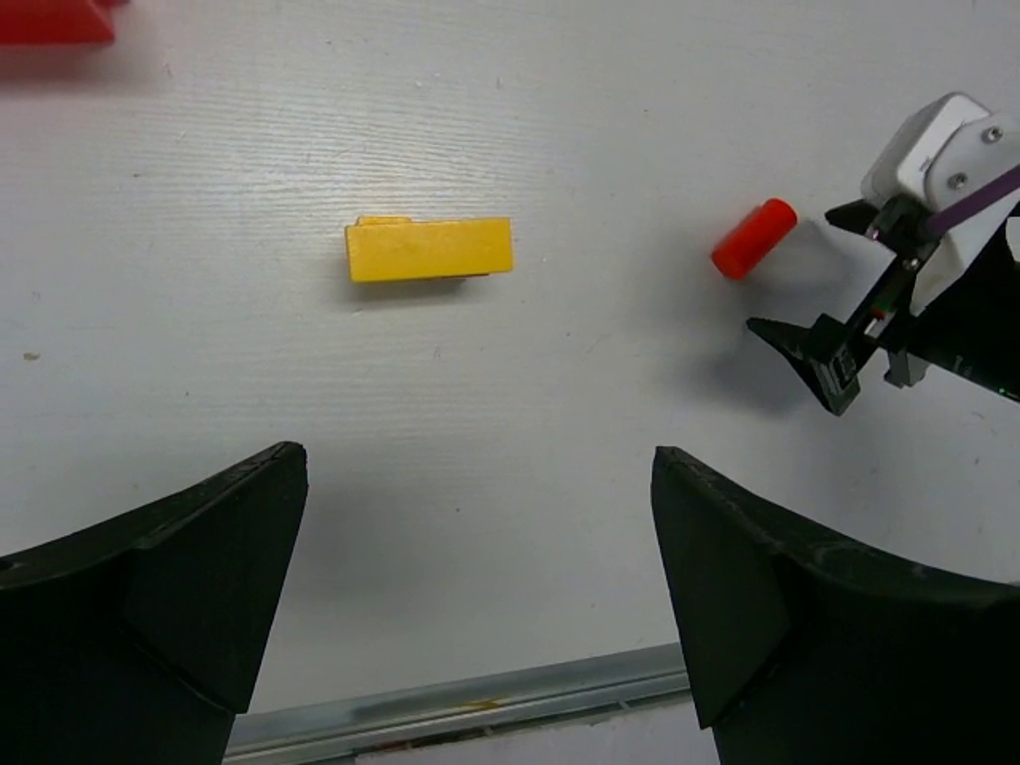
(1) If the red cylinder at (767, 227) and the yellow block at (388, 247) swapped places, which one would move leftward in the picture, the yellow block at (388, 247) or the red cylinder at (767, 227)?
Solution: the red cylinder
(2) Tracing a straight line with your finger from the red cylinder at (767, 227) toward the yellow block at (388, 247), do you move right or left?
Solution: left
